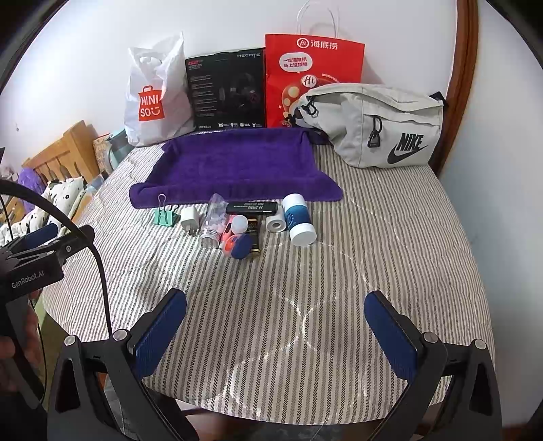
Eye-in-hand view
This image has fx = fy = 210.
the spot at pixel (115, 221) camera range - 33.7 cm.
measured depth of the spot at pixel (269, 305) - 24.3 cm.
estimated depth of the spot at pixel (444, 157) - 50.3 cm.
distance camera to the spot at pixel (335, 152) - 43.3 cm.
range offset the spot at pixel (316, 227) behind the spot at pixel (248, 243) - 4.2 cm.
